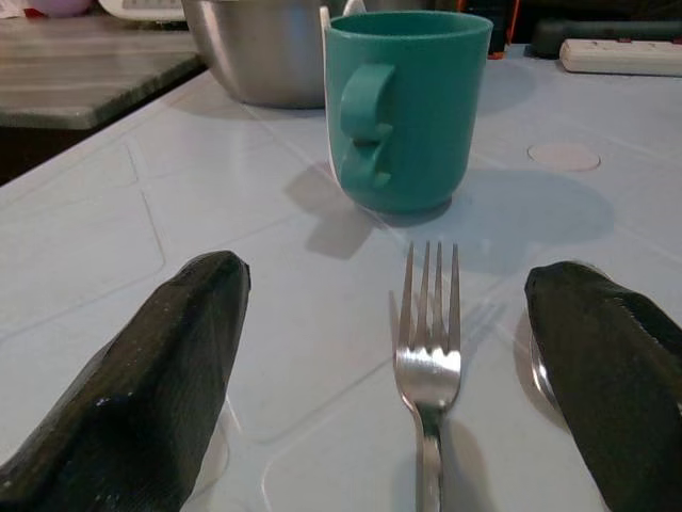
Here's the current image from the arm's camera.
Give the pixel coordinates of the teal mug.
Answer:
(407, 108)
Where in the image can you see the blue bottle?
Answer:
Not found
